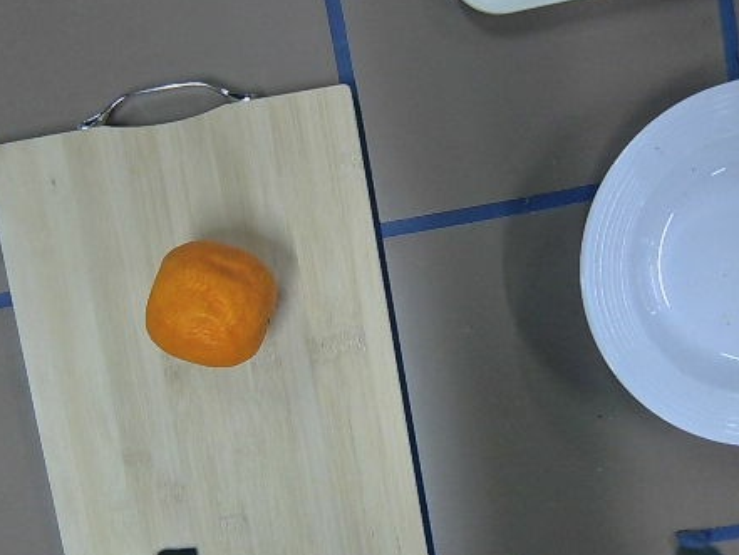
The orange at (210,300) is at a depth of 444 mm.
In this image, the depth of the spot at (335,59) is roughly 495 mm.
Measured in 3D, the distance from the orange at (210,300) to the spot at (389,304) is 123 mm.
Measured from the camera, the spot at (692,478) is 513 mm away.
In the real scene, the spot at (46,411) and the spot at (384,188) are separated by 272 mm, point to point.
The picture puts the spot at (389,304) at a depth of 510 mm.
The spot at (384,188) lies at roughly 502 mm from the camera.
